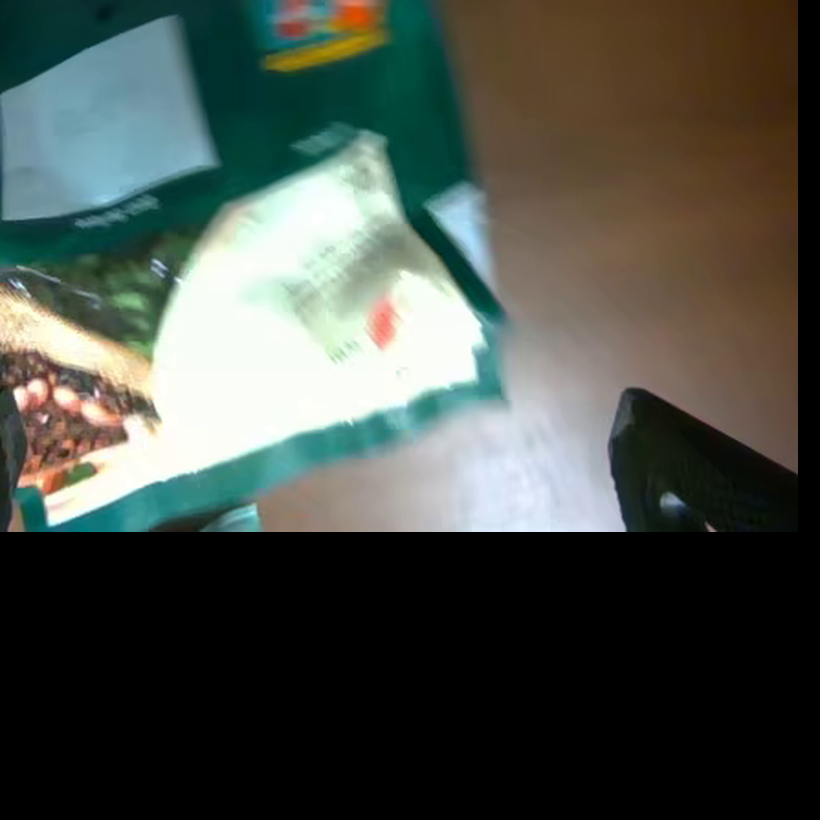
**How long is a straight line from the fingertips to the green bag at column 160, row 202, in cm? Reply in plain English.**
Distance from the claw tips to the green bag at column 160, row 202 is estimated at 9 cm.

